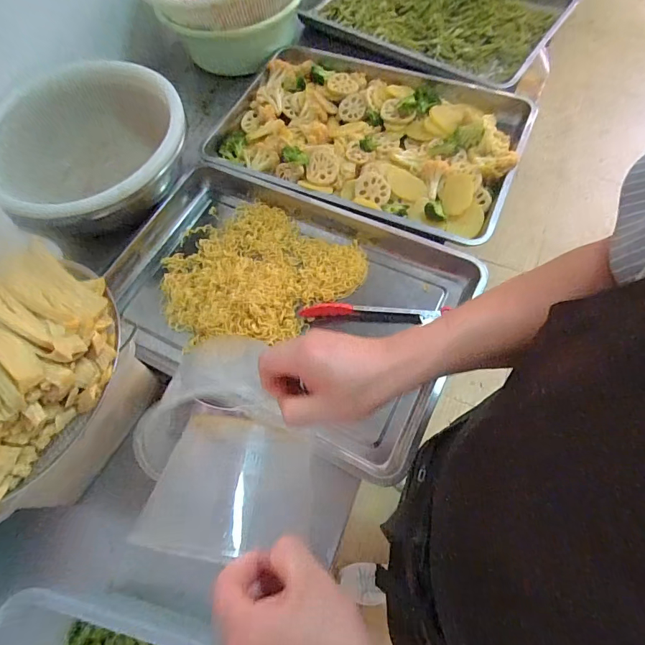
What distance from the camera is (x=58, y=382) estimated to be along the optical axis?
1.245ft

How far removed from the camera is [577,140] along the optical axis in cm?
152.7

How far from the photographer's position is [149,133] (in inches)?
30.55

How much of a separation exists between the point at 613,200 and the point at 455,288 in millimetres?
1224

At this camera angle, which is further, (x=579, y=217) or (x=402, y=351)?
(x=579, y=217)

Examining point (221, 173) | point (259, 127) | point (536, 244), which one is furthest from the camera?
point (536, 244)

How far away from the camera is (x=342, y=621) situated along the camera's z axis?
23.7 cm

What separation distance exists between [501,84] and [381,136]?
0.852 feet

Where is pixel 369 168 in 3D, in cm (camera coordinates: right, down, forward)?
(8.4, -27.4, 72.8)

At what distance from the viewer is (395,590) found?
409 millimetres

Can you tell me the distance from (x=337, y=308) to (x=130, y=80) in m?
0.529

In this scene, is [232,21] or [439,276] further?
[232,21]

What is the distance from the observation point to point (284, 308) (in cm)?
65.0

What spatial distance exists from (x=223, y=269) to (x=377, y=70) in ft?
1.685

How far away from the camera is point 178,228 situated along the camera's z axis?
0.733 m

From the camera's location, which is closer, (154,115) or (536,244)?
(154,115)

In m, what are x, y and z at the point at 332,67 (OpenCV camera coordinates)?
(0.021, -0.518, 0.834)

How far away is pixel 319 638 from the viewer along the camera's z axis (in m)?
0.230

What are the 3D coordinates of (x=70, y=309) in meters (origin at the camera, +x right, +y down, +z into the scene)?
(-0.259, -0.014, 0.423)

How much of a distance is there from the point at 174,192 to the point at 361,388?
0.584m

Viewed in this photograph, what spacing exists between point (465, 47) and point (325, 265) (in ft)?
1.831

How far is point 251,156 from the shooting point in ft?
2.528

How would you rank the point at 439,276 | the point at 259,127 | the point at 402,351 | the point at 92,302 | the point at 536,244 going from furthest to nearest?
the point at 536,244
the point at 259,127
the point at 439,276
the point at 92,302
the point at 402,351
